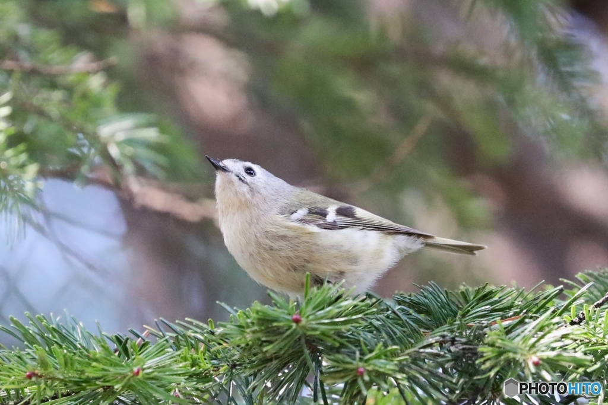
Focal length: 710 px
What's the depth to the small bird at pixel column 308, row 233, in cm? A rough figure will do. 22cm
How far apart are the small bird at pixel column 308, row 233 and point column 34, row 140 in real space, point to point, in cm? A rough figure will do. 10cm
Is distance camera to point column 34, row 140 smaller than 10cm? No
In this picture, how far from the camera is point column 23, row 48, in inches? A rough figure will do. 10in
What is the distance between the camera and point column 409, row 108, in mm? 323mm
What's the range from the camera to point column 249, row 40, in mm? 316mm
